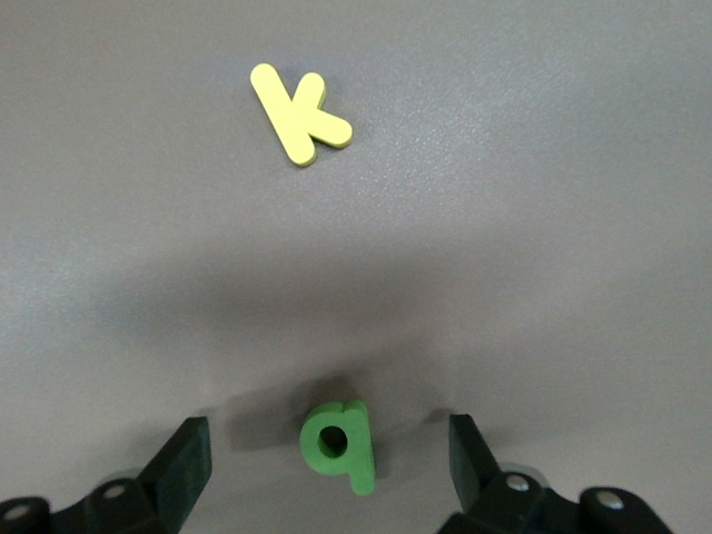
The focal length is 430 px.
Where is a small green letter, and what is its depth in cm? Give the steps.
Pixel: (335, 439)
Opposite edges: (302, 454), (372, 446)
Span in pixels = sqrt((372 - 302)^2 + (454 - 446)^2) = 70 px
Actual span ≈ 2.4 cm
Depth = focal length * actual span / span in pixels = 430 * 2.4 / 70 = 14.7 cm
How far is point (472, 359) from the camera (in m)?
0.152
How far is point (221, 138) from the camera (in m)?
0.144
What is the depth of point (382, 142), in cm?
14.4
